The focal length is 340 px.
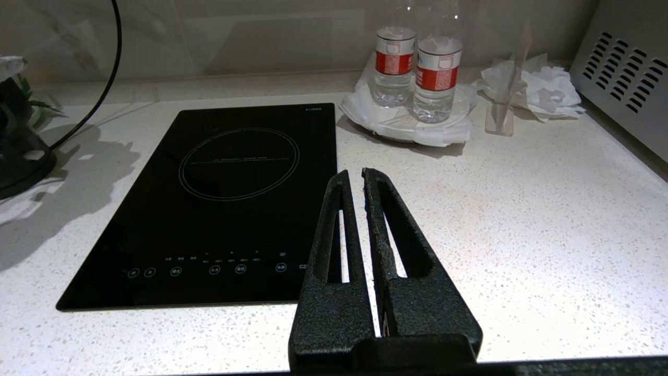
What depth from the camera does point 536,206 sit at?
1.455 feet

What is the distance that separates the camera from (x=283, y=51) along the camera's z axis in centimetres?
66.1

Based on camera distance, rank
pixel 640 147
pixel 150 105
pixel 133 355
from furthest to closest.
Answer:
pixel 150 105
pixel 640 147
pixel 133 355

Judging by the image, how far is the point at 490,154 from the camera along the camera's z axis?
526 mm

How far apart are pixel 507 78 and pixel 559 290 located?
0.404 m

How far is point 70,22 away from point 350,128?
1.813ft

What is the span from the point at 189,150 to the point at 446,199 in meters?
0.416

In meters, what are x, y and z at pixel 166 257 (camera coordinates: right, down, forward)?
(-0.200, 0.082, 0.399)

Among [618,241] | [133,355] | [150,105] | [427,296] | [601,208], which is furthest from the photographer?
[150,105]

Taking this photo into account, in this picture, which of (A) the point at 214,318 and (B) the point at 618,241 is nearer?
(A) the point at 214,318

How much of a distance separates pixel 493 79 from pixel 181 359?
0.659 meters

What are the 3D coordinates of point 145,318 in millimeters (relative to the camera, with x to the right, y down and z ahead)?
(-195, 135, 347)

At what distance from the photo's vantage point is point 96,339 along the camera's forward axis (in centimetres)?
33.3

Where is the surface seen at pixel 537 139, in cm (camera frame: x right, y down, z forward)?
(33.6, -8.1, 55.2)

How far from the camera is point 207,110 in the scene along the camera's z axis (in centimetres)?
66.1

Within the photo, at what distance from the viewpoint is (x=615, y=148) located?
20.77 inches

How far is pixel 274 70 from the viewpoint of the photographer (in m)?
0.686

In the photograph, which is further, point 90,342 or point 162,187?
point 162,187

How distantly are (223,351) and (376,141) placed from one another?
1.253 ft

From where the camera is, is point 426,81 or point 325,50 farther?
point 325,50

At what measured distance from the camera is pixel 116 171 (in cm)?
53.3

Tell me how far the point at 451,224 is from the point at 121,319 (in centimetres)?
38.8

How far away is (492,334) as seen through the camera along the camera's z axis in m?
0.321
